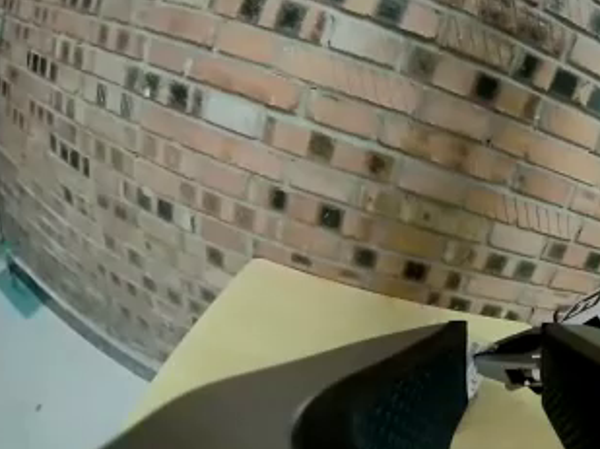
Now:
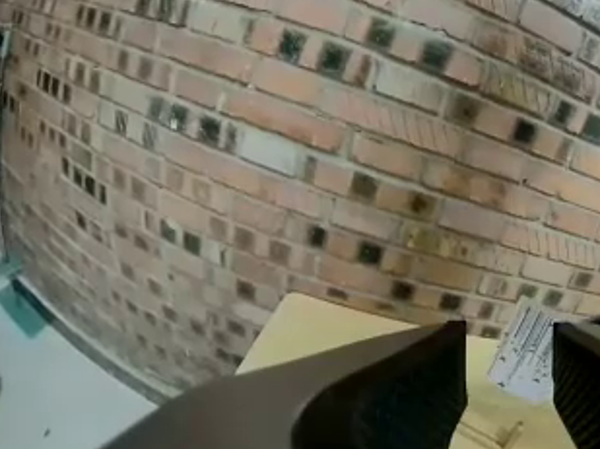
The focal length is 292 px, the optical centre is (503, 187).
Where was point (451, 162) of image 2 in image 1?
[409, 119]
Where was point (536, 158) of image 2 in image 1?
[501, 116]
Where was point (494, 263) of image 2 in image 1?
[458, 229]
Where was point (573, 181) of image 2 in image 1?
[543, 142]
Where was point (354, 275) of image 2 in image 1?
[316, 239]
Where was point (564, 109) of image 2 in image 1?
[530, 63]
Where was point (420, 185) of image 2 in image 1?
[378, 144]
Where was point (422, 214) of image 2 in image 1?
[381, 175]
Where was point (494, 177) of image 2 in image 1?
[455, 136]
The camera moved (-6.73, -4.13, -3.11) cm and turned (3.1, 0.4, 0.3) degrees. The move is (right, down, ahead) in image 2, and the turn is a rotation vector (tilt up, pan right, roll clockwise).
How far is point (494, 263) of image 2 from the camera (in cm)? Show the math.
Same point in image 1: (458, 229)
Lens distortion: small
Corrected for the turn = (458, 229) rotated by (-3.1, -0.4, -0.3) degrees = (456, 246)
Disparity in x = 456 − 494 = -38 px
Pixels from centre = 456 − 503 = -47 px
Depth = (focal length × move right − pixels from centre × move ahead) ÷ disparity = (292 × (-6.73) − (-47) × (-3.11)) ÷ (-38) = (-1965.16 − 146.17) ÷ (-38) = -2111.33 ÷ (-38) = 55.6 cm
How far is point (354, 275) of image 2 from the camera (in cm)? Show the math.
Same point in image 1: (316, 239)
Lens distortion: too large to triangulate
Depth ≈ 50.5 cm
